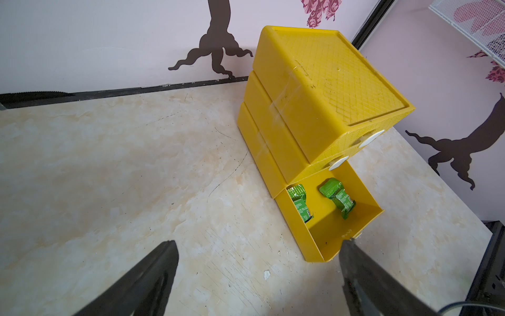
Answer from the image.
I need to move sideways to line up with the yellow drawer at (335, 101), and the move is ten centimetres to the right.
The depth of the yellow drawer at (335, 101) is twenty-three centimetres.
